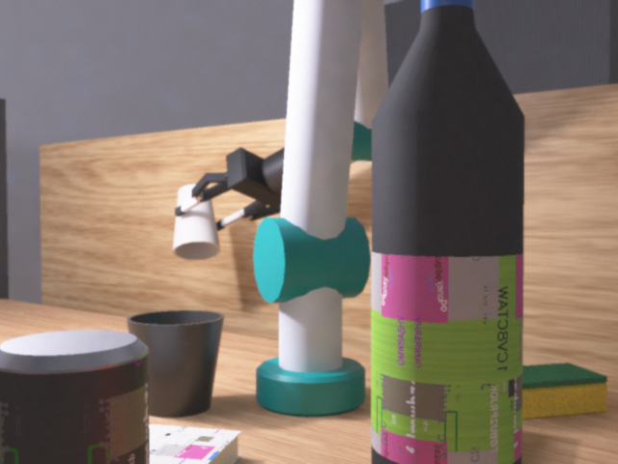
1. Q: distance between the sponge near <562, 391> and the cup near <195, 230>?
about 541 mm
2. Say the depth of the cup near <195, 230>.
about 943 mm
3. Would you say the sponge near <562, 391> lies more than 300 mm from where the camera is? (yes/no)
yes
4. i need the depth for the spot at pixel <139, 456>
about 231 mm
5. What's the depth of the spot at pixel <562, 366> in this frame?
about 630 mm
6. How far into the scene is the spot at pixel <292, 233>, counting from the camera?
about 588 mm
